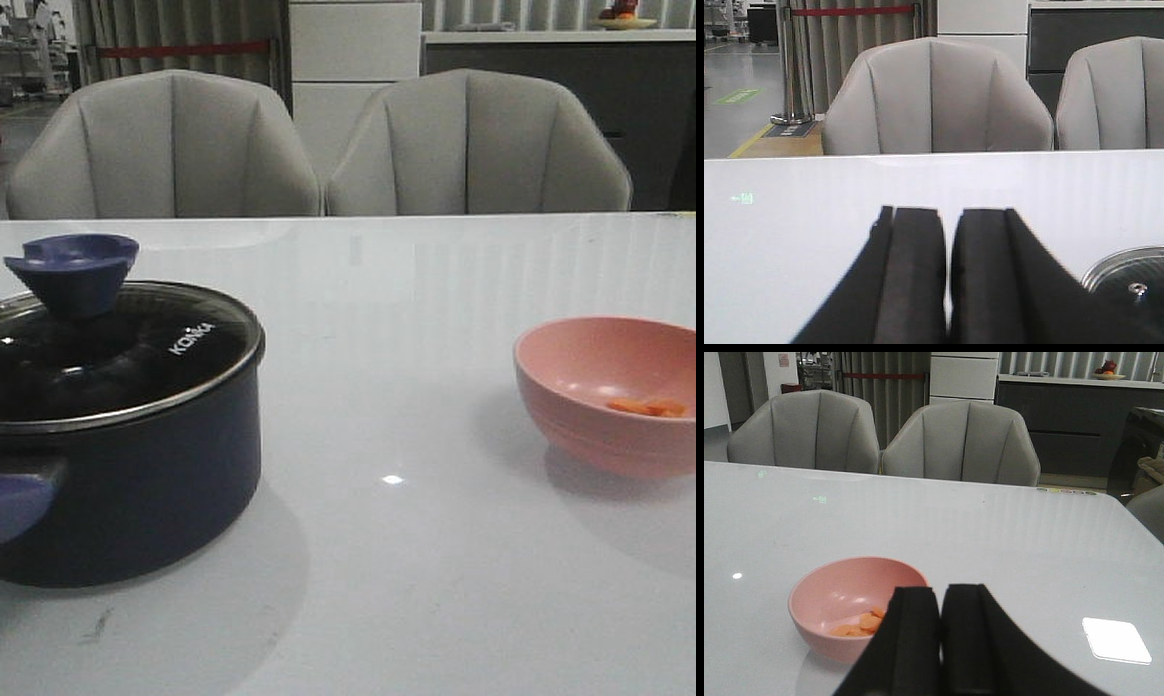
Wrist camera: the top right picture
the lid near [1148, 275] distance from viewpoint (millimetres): 353
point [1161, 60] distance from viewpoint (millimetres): 1177
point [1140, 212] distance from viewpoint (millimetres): 659
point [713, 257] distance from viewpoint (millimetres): 570
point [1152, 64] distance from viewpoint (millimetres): 1184
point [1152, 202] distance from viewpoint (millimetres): 686
